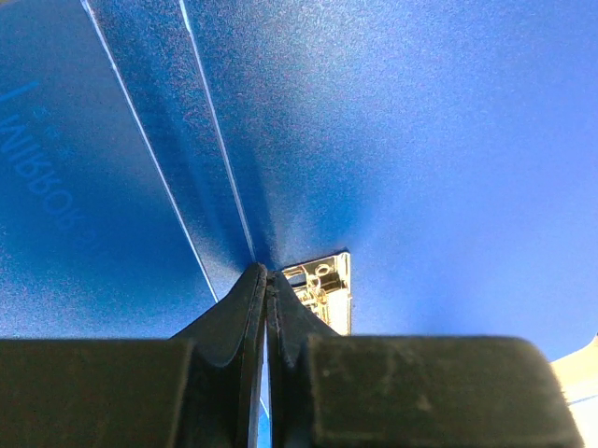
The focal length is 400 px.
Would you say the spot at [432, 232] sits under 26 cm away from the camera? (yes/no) Yes
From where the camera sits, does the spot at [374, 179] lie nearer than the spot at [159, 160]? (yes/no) No
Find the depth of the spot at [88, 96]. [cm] 9.5
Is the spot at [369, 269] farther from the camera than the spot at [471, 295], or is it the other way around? spot at [471, 295]
